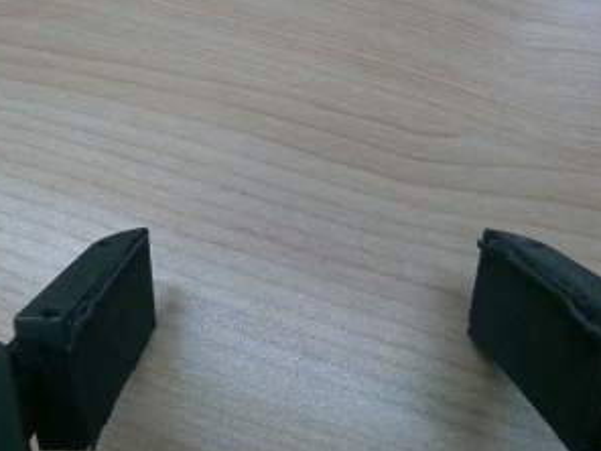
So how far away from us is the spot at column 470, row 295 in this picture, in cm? 10.8 cm
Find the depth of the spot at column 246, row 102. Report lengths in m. 0.136 m
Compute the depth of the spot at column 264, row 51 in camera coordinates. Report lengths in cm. 14.7 cm
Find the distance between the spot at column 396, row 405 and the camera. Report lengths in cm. 9.5 cm
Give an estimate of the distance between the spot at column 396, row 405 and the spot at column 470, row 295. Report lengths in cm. 3.2 cm
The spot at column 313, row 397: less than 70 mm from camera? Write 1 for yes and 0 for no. 0
